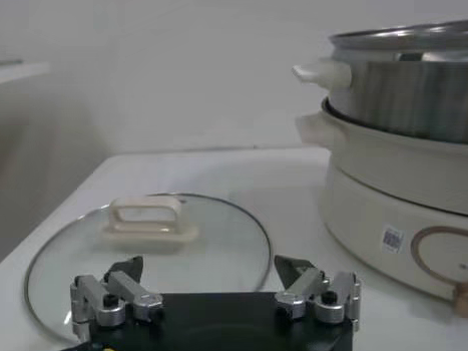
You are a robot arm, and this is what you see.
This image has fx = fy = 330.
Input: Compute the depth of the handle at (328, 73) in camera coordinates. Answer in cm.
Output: roughly 30.7 centimeters
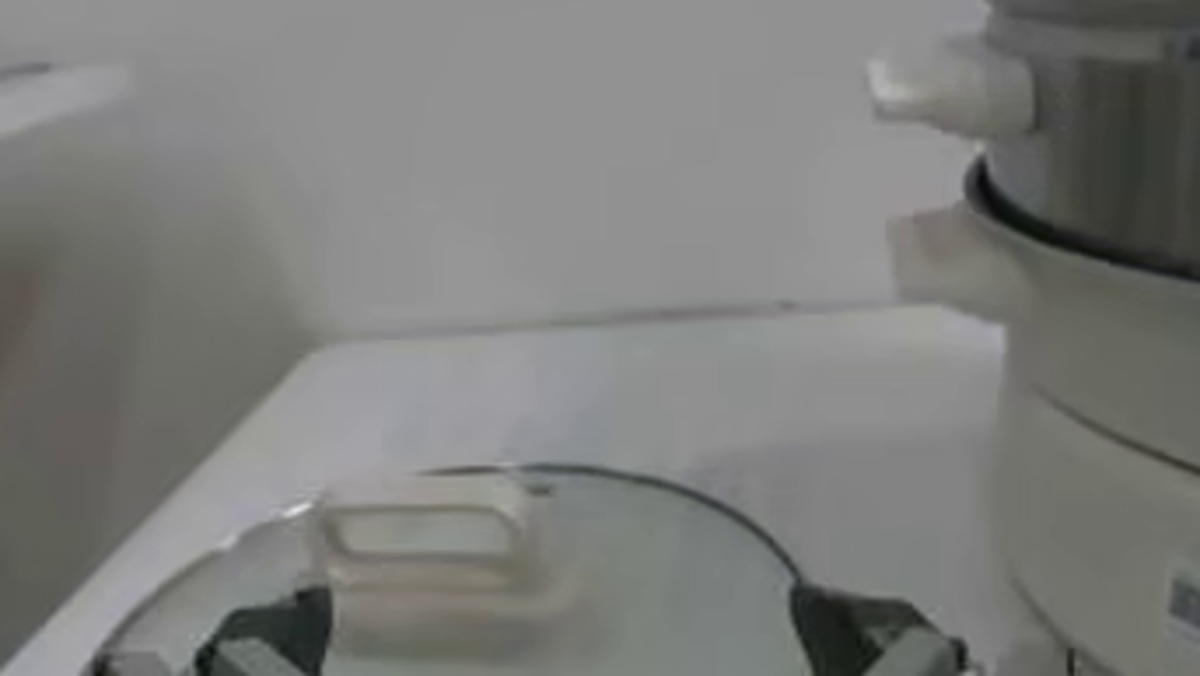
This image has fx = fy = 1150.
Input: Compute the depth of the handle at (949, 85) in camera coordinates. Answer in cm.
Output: roughly 35.6 centimeters
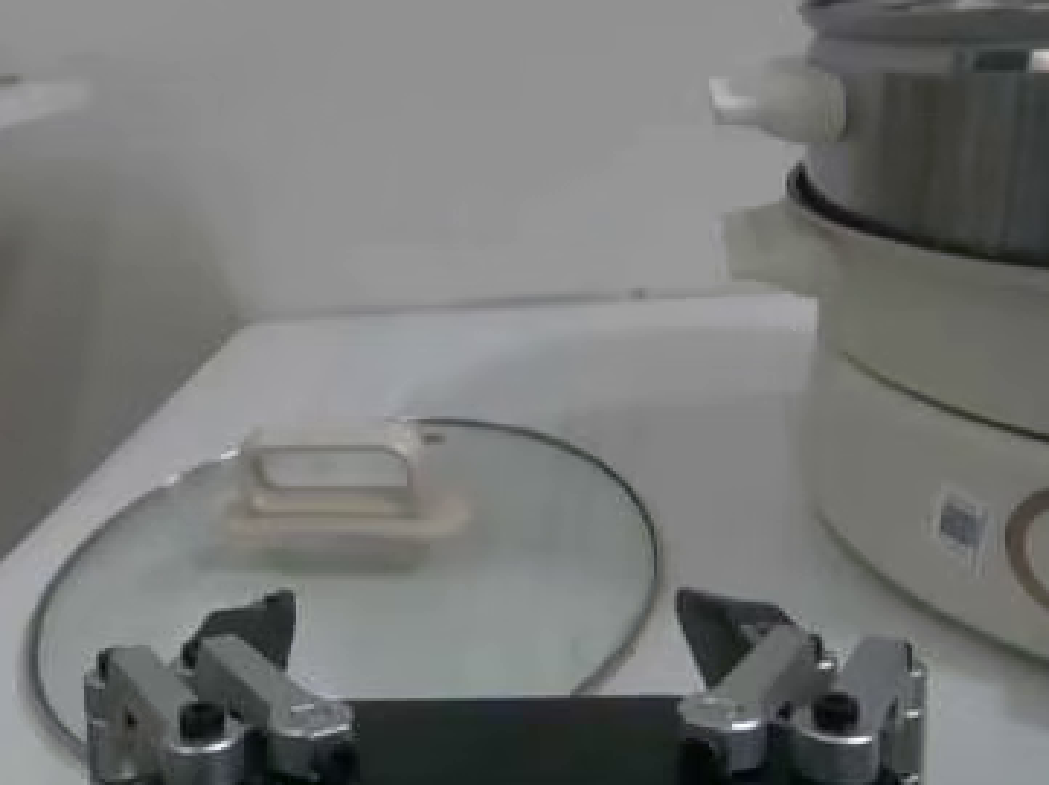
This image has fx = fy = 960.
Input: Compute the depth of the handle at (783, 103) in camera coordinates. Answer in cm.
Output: roughly 35.1 centimeters
